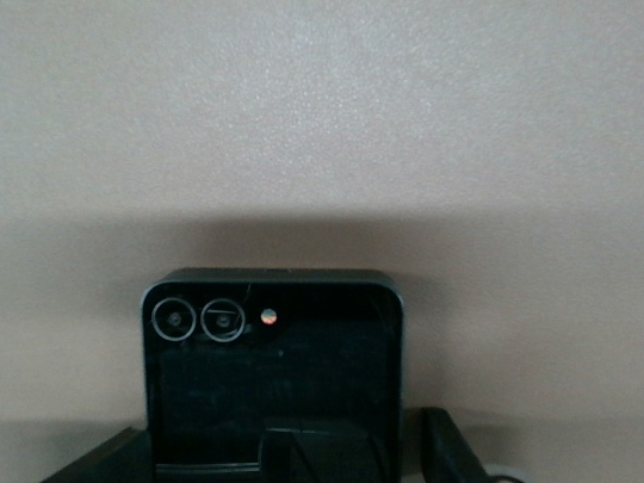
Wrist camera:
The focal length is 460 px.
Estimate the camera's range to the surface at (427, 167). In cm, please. Around 12.9cm.
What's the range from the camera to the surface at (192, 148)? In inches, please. Roughly 5.1in from the viewpoint.
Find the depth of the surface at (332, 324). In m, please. Close to 0.121m.
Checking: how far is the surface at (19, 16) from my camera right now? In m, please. About 0.124m.
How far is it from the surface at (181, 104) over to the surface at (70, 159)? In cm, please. Somewhere around 3.6cm.
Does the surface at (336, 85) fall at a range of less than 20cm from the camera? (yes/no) yes
